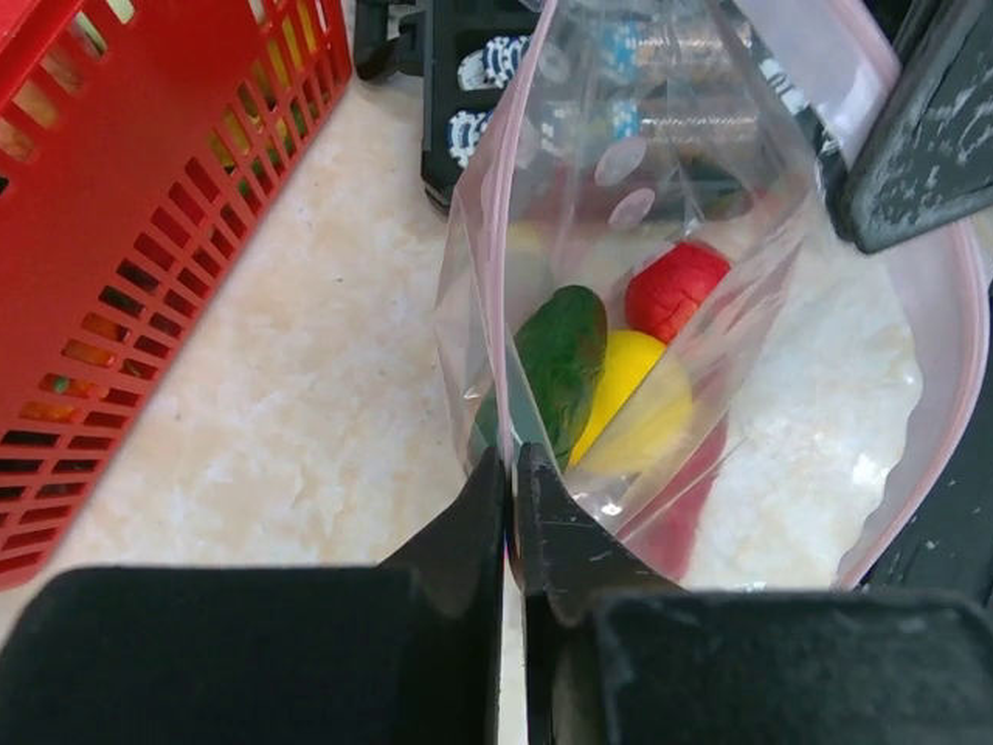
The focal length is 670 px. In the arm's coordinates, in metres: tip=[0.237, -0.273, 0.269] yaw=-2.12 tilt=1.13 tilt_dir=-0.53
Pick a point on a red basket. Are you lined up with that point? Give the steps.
Red basket: at (28, 318)
Going straight down, the gripper lands at: (532, 518)
Gap right in the image ~ -0.208 m
Gap up in the image ~ 0.072 m
Image right, in the arm's axes = (cos(yaw), sin(yaw)) = (cos(-2.12), sin(-2.12)) = (-0.522, -0.853)
Image up, in the arm's axes = (-sin(yaw), cos(yaw)) = (0.853, -0.522)
Move = gap right * image right + gap up * image up = -0.208 * (-0.522, -0.853) + 0.072 * (0.853, -0.522) = (0.170, 0.140) m
Goal = tip + move = (0.237, -0.273) + (0.170, 0.140) = (0.407, -0.133) m
Distance to move = sqrt(0.170**2 + 0.140**2) = 0.220 m
Lined up (within 0.02 m)? 0.220 >= 0.02, so no
